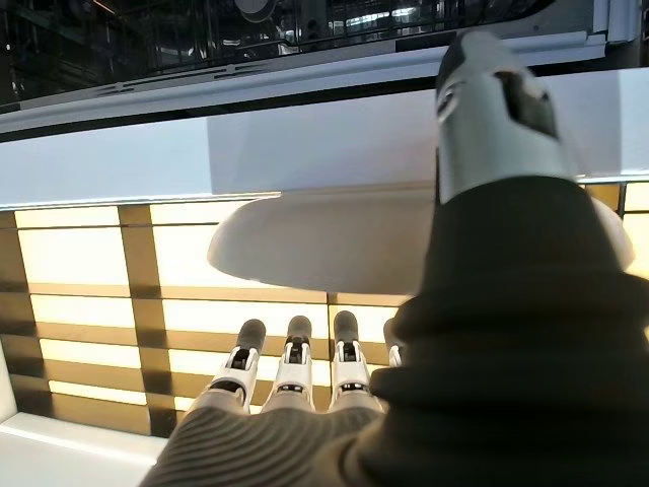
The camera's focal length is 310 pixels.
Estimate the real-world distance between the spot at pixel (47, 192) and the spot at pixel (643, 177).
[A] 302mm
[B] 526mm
A
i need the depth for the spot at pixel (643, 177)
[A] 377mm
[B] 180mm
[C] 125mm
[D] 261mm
C
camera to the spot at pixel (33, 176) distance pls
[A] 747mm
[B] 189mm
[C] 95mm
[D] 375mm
B
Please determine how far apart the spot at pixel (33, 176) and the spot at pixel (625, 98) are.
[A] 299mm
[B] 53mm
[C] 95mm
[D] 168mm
A
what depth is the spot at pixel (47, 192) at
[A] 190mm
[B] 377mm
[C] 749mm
A
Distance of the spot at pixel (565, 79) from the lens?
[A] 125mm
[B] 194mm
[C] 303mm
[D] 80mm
A
